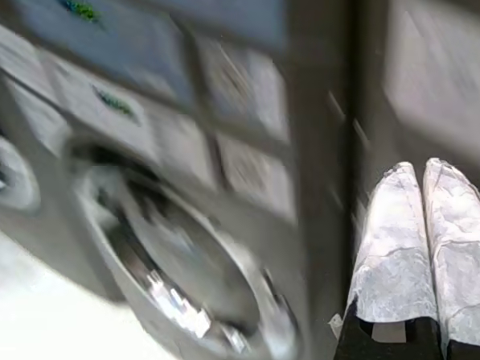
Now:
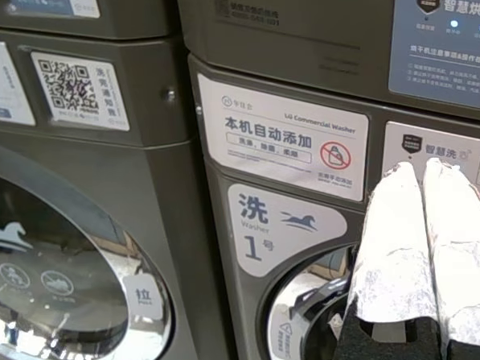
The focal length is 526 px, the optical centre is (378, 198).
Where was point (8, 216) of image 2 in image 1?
[178, 226]
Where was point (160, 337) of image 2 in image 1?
[287, 344]
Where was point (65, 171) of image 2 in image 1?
[231, 220]
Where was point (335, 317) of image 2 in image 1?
out of view
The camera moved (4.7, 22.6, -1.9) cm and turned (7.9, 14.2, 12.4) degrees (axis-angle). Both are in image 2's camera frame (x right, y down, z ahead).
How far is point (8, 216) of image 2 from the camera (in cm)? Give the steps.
In image 1: (178, 226)
Lens distortion: too large to triangulate
Estimated depth ≈ 76.6 cm
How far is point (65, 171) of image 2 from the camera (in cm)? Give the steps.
In image 1: (231, 220)
Lens distortion: small
Without the rotation = (231, 220) rotated by (-7.9, -14.2, -12.4) degrees = (91, 351)
Disparity in y = 351 − 171 = 180 px
Pixels from centre = 351 − 198 = 153 px
Depth = (focal length × move down − pixels from centre × move ahead) / disparity = (526 × 22.6 − 153 × (-1.9)) / 180 = (11887.6 − (-290.7)) / 180 = 12178.3 / 180 = 67.7 cm
